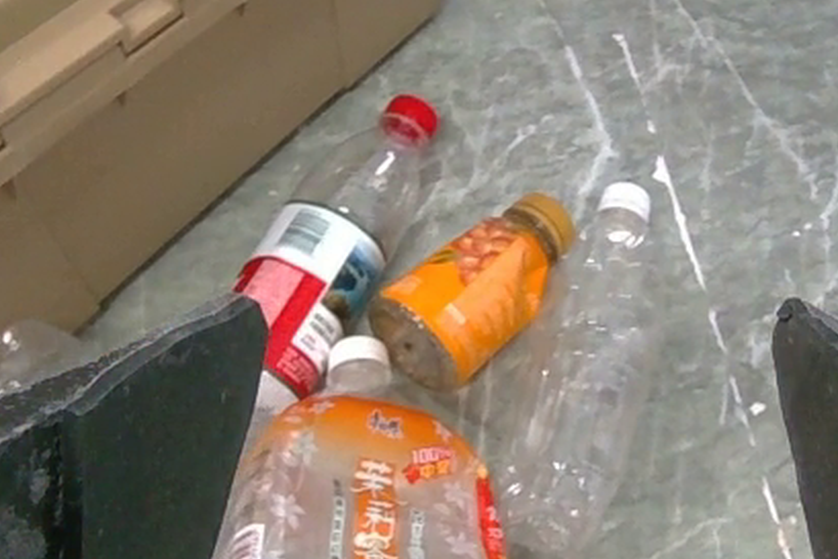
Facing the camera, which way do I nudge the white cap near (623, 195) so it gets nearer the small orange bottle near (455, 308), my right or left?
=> Right
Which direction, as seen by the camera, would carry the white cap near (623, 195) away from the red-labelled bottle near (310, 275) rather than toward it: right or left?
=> Right
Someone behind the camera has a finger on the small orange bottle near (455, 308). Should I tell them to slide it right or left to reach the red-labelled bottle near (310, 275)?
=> Left
